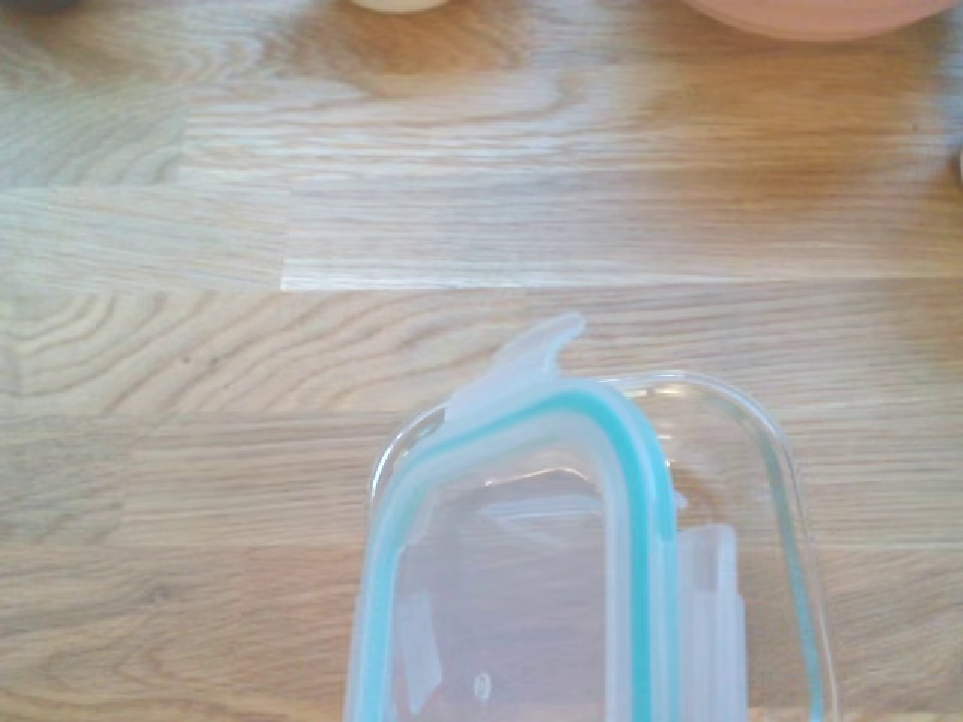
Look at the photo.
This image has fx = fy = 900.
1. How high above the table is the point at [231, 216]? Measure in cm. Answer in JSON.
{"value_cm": 0.0}
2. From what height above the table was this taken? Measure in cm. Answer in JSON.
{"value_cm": 32.3}
